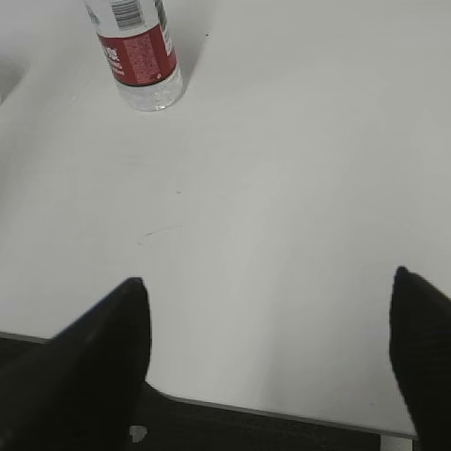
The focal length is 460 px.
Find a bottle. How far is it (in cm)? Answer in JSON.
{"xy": [138, 52], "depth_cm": 39.5}
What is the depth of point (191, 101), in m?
0.463
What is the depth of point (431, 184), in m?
0.394
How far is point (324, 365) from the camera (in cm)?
31.2
